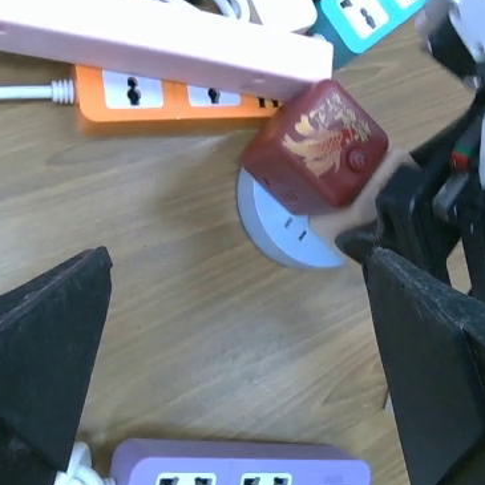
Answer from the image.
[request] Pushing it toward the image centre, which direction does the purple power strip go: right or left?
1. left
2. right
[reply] 2
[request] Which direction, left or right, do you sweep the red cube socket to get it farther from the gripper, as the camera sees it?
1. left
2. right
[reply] 2
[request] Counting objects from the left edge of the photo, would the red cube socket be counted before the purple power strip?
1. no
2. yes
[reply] 1
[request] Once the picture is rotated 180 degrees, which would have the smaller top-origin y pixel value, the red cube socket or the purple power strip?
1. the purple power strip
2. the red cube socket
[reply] 1
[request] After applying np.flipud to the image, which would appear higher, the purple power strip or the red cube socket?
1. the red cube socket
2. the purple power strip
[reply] 2
